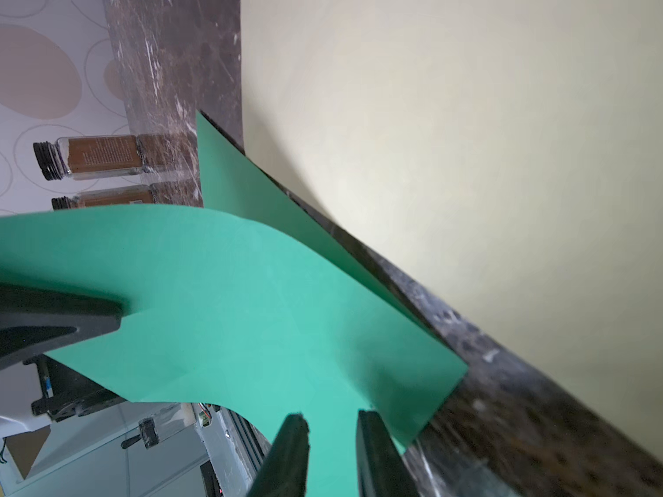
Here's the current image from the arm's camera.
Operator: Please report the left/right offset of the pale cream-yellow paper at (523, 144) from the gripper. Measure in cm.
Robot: 3 to the right
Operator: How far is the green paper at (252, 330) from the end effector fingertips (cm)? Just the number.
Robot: 6
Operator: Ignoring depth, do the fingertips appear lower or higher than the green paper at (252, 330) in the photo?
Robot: lower
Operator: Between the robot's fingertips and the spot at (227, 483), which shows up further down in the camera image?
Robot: the spot at (227, 483)
